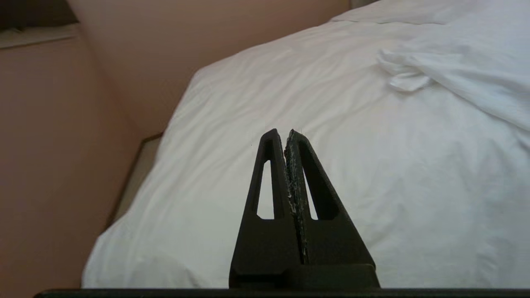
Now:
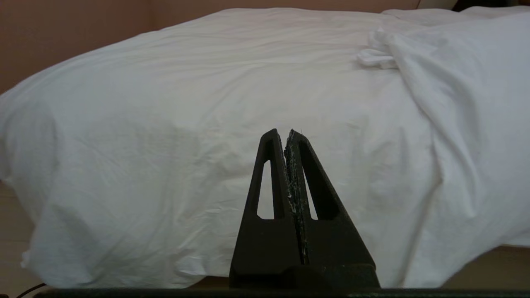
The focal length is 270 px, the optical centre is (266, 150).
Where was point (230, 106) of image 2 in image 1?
[340, 183]
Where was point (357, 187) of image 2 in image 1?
[478, 204]
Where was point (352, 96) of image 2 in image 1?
[430, 127]
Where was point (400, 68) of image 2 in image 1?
[442, 83]
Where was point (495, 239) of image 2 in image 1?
out of view
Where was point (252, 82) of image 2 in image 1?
[337, 151]
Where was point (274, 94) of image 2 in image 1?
[368, 155]
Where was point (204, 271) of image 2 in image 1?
out of view
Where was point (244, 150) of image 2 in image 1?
[376, 218]
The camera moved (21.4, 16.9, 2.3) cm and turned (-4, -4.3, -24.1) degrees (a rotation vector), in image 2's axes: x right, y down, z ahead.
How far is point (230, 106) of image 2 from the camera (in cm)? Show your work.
In image 1: (340, 183)
Lens distortion: small
Without the rotation = (340, 183) rotated by (4, 4.3, 24.1) degrees = (344, 197)
Shift in x = 344 - 230 = 114 px
Pixels from centre = 344 - 266 = 78 px
Depth = (focal length · move right - pixels from centre · move ahead) / shift = (270 · 21.4 - 78 · 2.3) / 114 = (5778 - 179.4) / 114 = 5598.6 / 114 = 49.1 cm
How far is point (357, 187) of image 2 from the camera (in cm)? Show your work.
In image 1: (478, 204)
Lens distortion: small
Without the rotation = (478, 204) rotated by (4, 4.3, 24.1) degrees = (468, 276)
Shift in x = 468 - 357 = 111 px
Pixels from centre = 468 - 266 = 202 px
Depth = (focal length · move right - pixels from centre · move ahead) / shift = (270 · 21.4 - 202 · 2.3) / 111 = (5778 - 464.6) / 111 = 5313.4 / 111 = 47.9 cm
